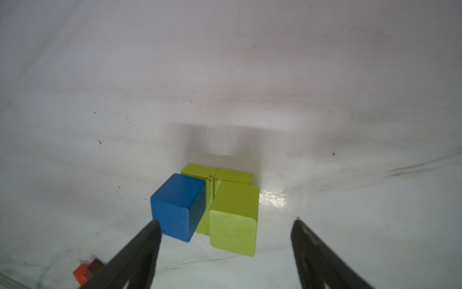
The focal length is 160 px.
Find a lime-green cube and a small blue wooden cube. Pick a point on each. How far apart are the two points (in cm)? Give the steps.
Lime-green cube: pixel (234, 205), depth ≈ 10.2 cm
Small blue wooden cube: pixel (178, 199), depth ≈ 11.0 cm
Offset in the image plane ≈ 3.8 cm
Depth offset = 11.0 - 10.2 = 0.8 cm
Total distance = √(offset in the image plane² + depth offset²) = √(3.8² + 0.8²) = 3.9 cm
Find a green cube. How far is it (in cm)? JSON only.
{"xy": [228, 175], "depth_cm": 13.1}
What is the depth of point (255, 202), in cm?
10.5
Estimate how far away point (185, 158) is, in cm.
14.7
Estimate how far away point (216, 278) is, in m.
0.19
